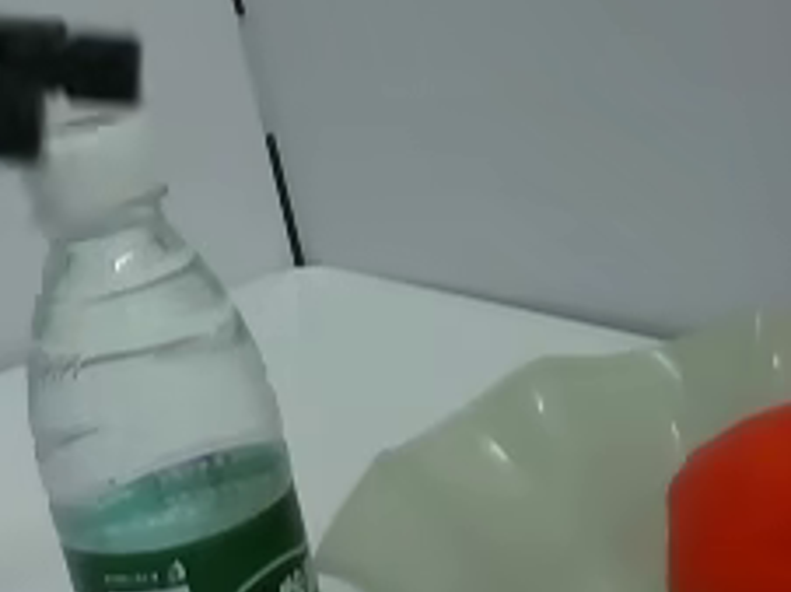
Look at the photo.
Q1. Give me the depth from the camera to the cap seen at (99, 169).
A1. 48.6 cm.

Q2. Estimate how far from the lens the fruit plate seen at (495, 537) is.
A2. 58.7 cm.

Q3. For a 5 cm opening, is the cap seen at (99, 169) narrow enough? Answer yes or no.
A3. Yes.

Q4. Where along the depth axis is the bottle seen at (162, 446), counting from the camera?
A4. 49.3 cm.

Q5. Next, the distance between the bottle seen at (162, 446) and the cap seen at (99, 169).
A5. 6.6 cm.

